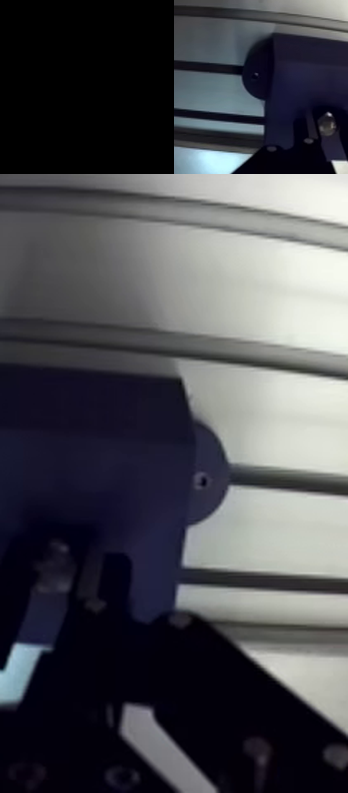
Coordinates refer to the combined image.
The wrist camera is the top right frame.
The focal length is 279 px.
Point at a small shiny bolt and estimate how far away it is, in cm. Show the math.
Pixel: (327, 124)
Edges: (324, 114), (329, 136)
Apparent size = sqrt((329 - 324)**2 + (136 - 114)**2) = 23 px
Actual size ~ 1.5 cm
Distance from the camera = focal length * actual size / apparent size = 279 * 1.5 / 23 = 18.2 cm
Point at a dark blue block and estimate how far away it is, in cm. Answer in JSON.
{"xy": [322, 79], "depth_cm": 17.2}
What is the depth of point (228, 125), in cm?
26.8
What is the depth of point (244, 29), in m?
0.226
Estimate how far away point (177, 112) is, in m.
0.263
